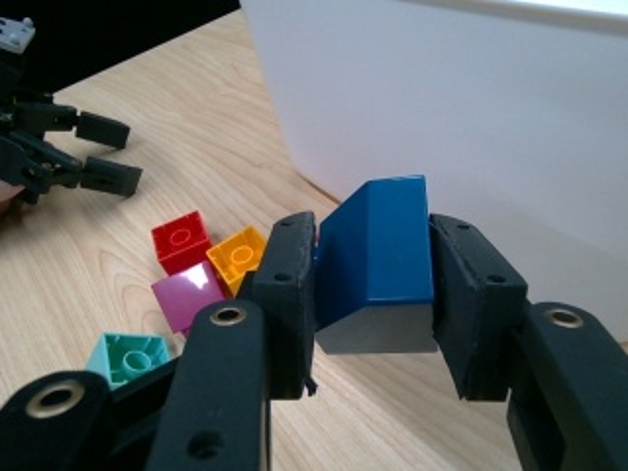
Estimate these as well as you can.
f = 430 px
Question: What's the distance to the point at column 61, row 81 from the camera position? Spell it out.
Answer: Eighty-one centimetres.

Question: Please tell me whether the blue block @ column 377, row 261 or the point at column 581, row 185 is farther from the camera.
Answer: The point at column 581, row 185.

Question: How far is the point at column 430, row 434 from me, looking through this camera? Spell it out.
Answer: Eighteen centimetres.

